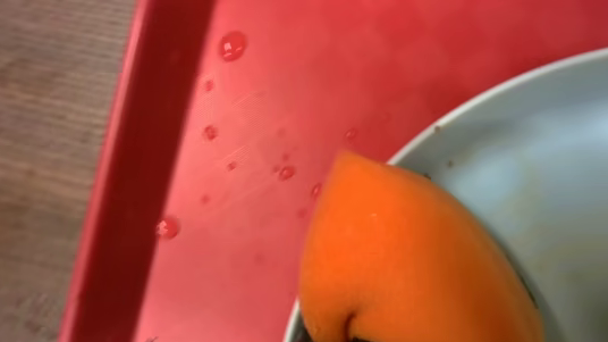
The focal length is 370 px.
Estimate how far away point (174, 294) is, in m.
0.118
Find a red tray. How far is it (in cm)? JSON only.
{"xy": [268, 83], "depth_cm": 11.4}
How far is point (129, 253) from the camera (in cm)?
11.5
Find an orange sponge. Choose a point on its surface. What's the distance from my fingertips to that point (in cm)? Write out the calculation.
Where the fingertips would meet: at (337, 336), depth ≈ 9.5 cm
Orange sponge: at (412, 288), depth ≈ 8.6 cm
Ahead = object depth - fingertip depth = 8.6 - 9.5 = -0.9 cm
Right of the fingertips ≈ 1.7 cm
Down from the fingertips ≈ -1.5 cm
Distance = sqrt(ahead^2 + right^2 + down^2) = sqrt((-0.9)^2 + 1.7^2 + (-1.5)^2) = 2.4 cm
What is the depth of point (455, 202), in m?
0.097
